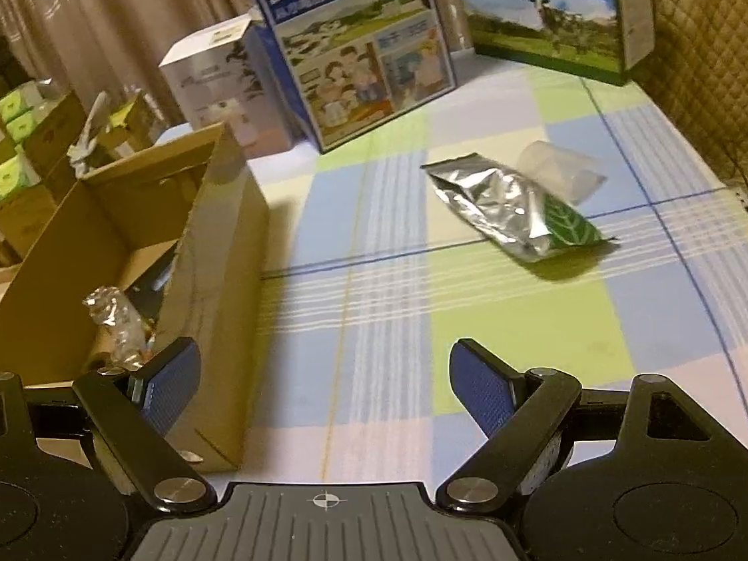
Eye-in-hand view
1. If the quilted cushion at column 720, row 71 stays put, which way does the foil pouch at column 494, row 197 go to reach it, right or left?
right
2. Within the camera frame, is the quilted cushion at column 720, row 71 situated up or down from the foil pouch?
up
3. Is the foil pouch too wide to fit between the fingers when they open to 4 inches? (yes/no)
no
